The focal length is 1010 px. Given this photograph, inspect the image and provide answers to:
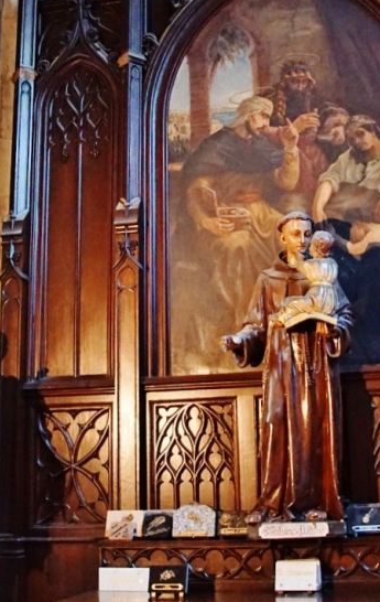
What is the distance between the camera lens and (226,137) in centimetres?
754

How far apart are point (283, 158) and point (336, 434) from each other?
2.17 m

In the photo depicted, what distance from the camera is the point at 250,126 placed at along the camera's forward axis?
24.7 feet

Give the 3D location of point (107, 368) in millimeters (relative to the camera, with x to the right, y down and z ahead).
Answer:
(-592, 482, 7318)

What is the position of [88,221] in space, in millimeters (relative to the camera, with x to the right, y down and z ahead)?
(-766, -606, 7637)

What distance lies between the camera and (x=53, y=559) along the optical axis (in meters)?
7.17

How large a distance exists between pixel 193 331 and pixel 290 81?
6.62ft

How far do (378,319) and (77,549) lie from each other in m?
2.61

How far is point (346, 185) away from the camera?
7.21 m

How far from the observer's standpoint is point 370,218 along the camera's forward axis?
7.11 m

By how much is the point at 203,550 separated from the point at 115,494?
0.90m

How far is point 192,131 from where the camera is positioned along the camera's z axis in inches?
299

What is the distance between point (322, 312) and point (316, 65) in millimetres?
2184

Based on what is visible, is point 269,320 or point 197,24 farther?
point 197,24

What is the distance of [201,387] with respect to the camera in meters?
7.05

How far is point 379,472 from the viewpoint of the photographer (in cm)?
668

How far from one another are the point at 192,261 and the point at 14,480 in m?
2.00

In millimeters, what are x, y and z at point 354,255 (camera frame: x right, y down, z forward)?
(1154, -323, 7074)

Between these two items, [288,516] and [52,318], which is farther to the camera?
[52,318]

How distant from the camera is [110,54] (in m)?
7.84
